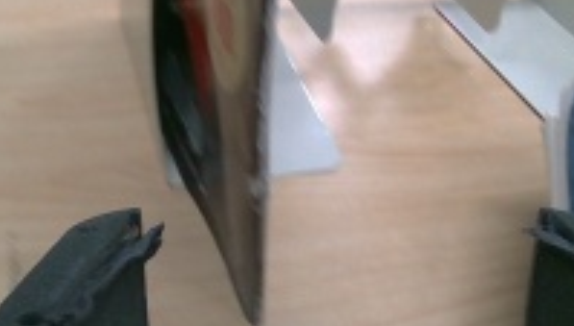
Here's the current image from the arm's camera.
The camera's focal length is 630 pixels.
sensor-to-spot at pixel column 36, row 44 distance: 13 inches
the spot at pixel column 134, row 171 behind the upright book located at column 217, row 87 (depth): 3 inches
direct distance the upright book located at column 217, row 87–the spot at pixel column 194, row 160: 3 inches
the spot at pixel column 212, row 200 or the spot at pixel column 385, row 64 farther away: the spot at pixel column 385, row 64
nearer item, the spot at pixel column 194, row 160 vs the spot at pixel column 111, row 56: the spot at pixel column 194, row 160
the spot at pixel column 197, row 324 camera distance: 9 inches
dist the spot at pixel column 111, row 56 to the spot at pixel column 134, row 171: 3 inches
